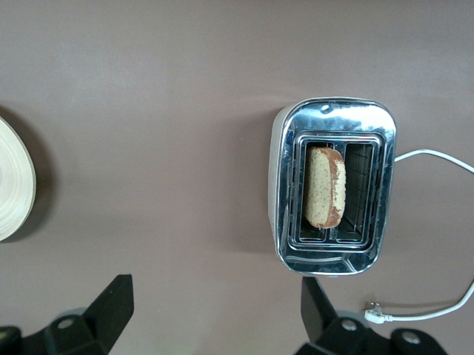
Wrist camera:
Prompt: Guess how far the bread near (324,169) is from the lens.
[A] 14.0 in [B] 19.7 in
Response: [A] 14.0 in

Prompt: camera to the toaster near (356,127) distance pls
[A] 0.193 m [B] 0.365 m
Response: [B] 0.365 m

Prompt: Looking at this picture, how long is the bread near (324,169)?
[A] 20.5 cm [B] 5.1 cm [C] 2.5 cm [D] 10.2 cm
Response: [D] 10.2 cm

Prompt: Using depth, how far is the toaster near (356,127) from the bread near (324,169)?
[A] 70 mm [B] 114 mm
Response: [A] 70 mm

